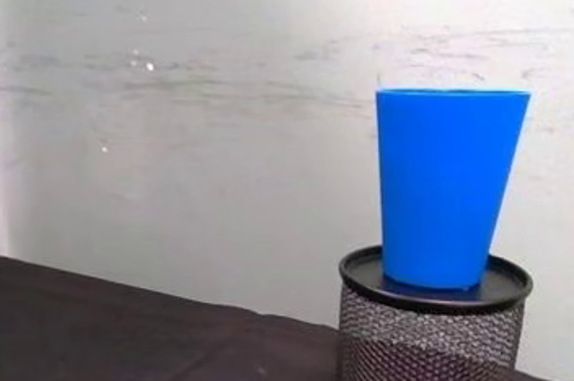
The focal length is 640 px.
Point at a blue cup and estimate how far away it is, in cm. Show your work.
Location: (447, 140)
Opposite edges: (382, 189), (504, 189)
Span in the image = 504 - 382 = 122 px
Real span: about 4.9 cm
Depth = focal length * real span / span in the image = 640 * 4.9 / 122 = 25.7 cm
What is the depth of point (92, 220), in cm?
97.7
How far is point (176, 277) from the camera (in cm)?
92.3
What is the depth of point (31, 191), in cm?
102.6
